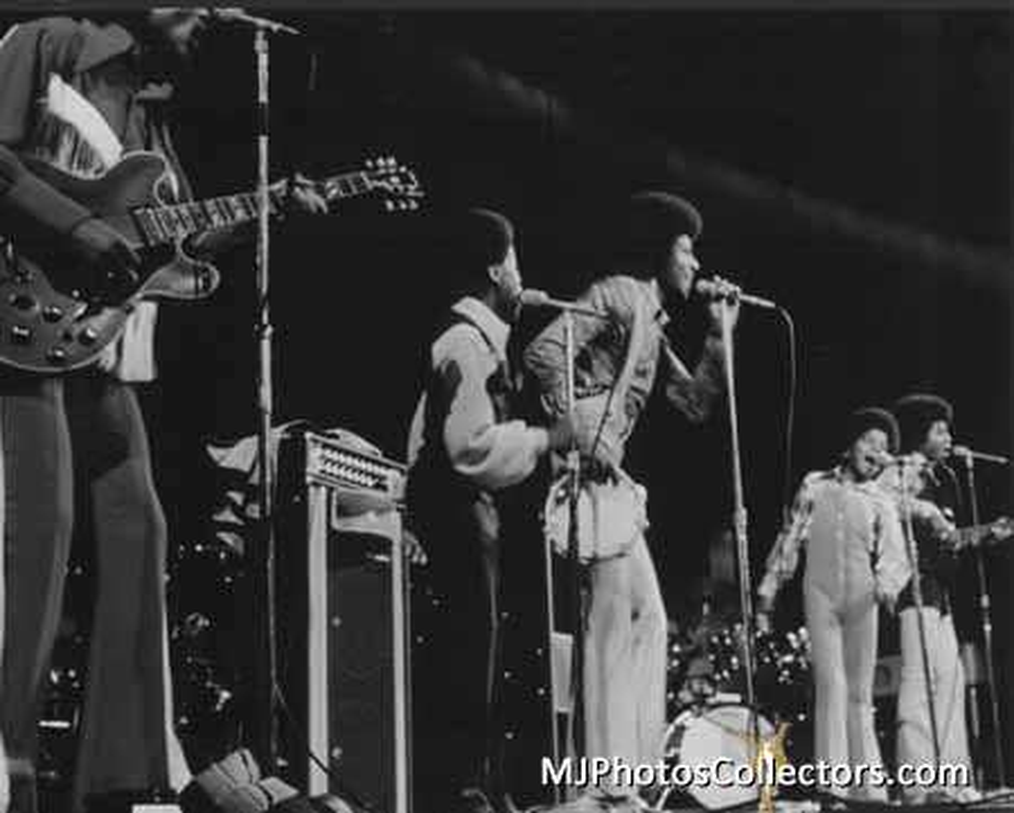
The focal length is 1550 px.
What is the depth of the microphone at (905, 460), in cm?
446.9
